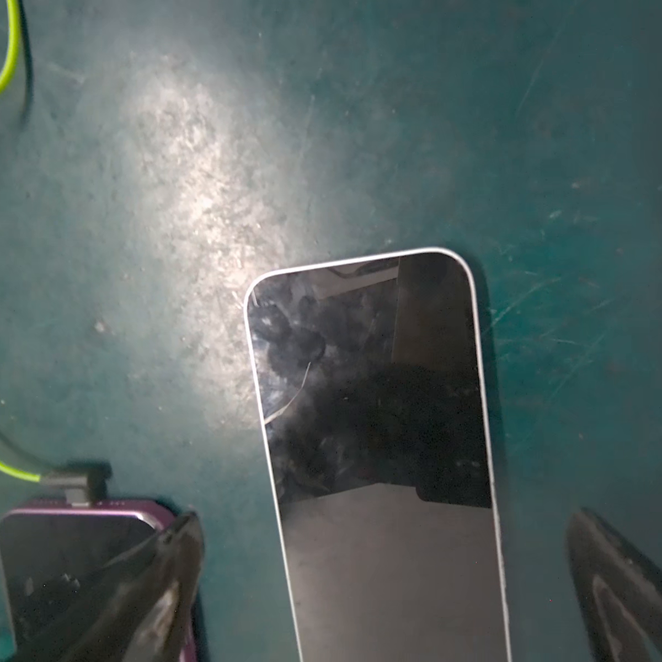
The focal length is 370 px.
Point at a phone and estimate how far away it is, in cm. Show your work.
Location: (364, 332)
Edge pixels: (271, 474), (490, 452)
Size in the image = √((490 - 271)² + (474 - 452)²) = 220 px
Actual size ≈ 7.8 cm
Distance from the camera = focal length · actual size / size in the image = 370 · 7.8 / 220 = 13.1 cm
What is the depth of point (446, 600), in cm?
13.4
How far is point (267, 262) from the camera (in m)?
0.127
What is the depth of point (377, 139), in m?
0.118
